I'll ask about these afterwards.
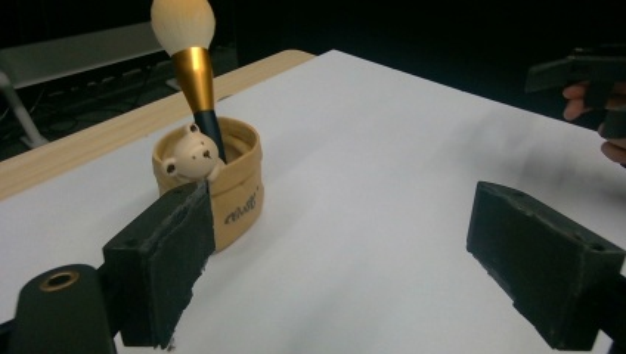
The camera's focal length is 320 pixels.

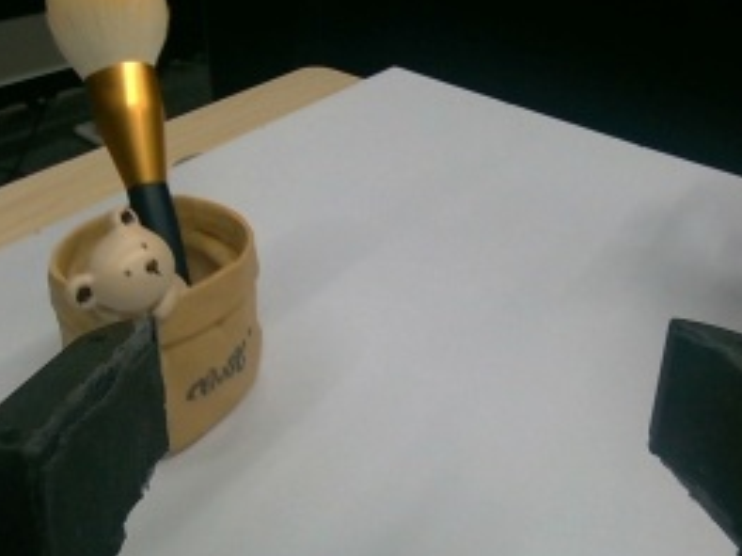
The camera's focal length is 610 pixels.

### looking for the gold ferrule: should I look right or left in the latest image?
left

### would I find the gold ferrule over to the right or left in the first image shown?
left

